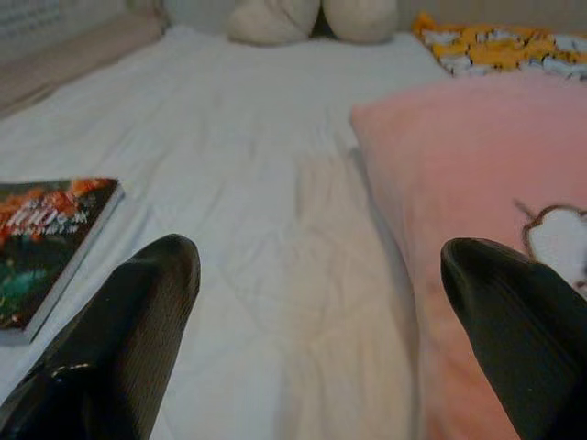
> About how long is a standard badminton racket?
About 67 centimeters
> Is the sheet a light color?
Yes, the sheet is a pale whitish color.
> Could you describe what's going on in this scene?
The camera looks out over a surface covered in a pale, slightly wrinkled sheet, with two dark gripper fingers reaching in from the bottom. A book with a dark, colorful cover lies on the left and a big pink cushion fills the right. Farther back are a pale rounded object and some yellow-orange patterned fabric.
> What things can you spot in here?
I can see a book, a pink cushion, a pale sheet, yellow-orange patterned fabric, a pale rounded object at the back and two dark gripper fingers.
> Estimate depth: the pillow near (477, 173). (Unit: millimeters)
I'd estimate 252 millimeters.
